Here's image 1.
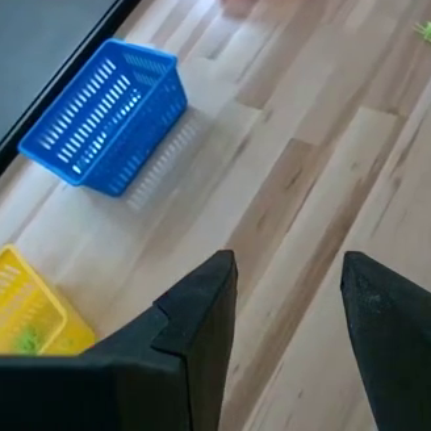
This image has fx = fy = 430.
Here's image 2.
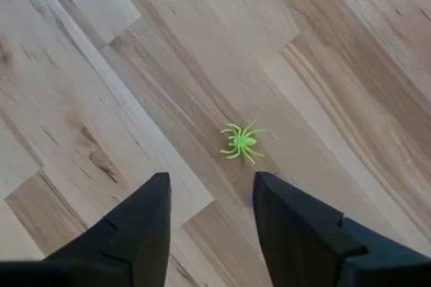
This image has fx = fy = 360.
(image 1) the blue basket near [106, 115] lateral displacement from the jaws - left: 179 mm
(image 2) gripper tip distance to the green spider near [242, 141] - 159 mm
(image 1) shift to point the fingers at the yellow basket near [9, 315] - left: 232 mm and down: 172 mm
